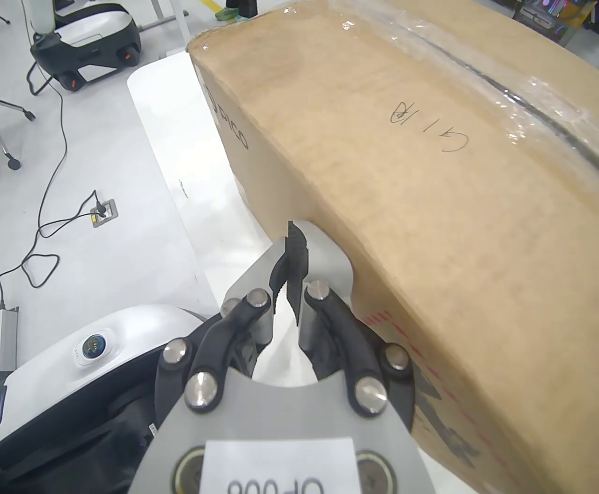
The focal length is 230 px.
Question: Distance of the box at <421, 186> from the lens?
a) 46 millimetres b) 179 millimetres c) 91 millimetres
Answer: c

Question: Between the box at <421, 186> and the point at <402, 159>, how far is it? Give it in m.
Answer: 0.016 metres.

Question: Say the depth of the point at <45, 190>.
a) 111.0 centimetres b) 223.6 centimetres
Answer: a

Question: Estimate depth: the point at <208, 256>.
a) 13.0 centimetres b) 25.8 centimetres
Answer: b

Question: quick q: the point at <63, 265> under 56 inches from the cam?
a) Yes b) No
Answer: a

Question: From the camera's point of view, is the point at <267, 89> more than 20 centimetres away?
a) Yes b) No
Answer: b

